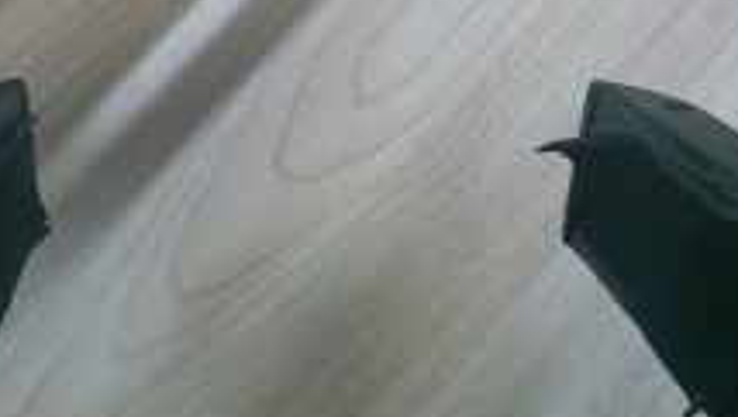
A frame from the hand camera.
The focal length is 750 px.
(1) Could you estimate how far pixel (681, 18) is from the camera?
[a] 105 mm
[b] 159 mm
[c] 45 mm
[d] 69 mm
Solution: b
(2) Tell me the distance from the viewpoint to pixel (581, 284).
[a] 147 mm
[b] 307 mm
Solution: a
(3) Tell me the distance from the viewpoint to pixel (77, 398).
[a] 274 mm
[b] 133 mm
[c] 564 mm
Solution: b
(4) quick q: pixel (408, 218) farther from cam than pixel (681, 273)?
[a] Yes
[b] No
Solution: a
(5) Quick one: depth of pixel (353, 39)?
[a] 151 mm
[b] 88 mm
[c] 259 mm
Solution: a
